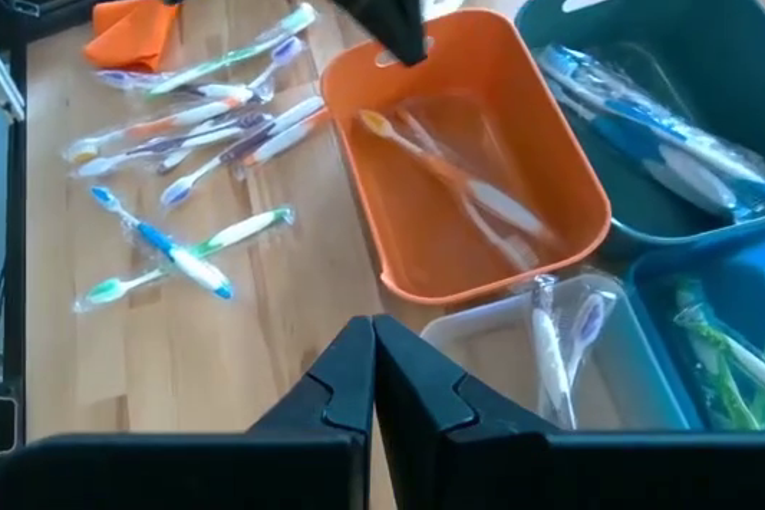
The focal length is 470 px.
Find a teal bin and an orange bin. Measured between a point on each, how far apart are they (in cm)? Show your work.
Teal bin: pixel (692, 42), depth ≈ 34.9 cm
Orange bin: pixel (447, 266), depth ≈ 35.6 cm
Difference across the image ≈ 25.0 cm
Depth difference = 35.6 - 34.9 = 0.7 cm
Distance = √(difference across the image² + depth difference²) = √(25.0² + 0.7²) = 25.0 cm
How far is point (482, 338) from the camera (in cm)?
34.2
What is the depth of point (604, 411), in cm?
31.0
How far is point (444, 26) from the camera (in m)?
0.349
